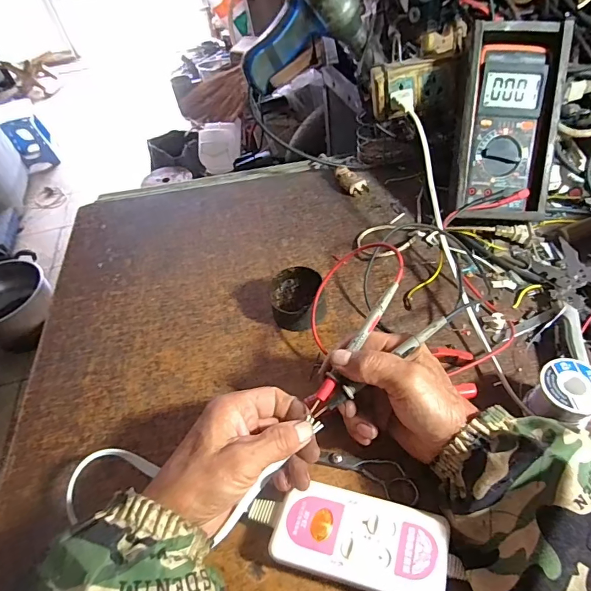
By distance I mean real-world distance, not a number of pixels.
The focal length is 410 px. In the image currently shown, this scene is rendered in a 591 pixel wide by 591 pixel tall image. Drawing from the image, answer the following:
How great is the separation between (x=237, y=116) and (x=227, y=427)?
6.569 feet

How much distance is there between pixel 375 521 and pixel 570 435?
0.146 m

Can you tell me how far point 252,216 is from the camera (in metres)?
0.582

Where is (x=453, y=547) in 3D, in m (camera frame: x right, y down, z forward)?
(0.113, 0.180, 0.266)

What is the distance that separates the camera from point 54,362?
0.445 m

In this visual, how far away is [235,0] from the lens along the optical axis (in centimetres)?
240.2

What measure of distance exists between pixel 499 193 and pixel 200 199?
39.8cm

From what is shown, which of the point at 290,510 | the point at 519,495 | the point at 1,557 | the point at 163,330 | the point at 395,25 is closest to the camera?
the point at 519,495

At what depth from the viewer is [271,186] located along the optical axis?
0.628 m

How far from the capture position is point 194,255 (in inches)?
21.31

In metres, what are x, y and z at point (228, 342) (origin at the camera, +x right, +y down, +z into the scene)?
(-0.068, 0.052, 0.439)

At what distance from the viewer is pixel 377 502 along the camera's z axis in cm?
28.8

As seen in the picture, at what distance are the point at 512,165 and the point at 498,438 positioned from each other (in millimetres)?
361

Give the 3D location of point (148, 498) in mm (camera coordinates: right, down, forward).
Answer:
(-92, 130, 259)

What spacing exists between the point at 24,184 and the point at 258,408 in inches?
96.32

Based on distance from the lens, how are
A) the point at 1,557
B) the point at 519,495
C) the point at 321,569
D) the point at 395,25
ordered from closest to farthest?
the point at 519,495, the point at 321,569, the point at 1,557, the point at 395,25

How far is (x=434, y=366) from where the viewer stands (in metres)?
0.300

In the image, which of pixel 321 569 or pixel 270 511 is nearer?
pixel 321 569

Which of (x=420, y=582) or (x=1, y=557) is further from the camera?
(x=1, y=557)

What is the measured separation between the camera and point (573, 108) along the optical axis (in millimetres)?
540

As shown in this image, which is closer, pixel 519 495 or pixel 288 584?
pixel 519 495

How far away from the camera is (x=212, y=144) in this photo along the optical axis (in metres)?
2.008

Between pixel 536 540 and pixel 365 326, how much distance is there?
183 mm
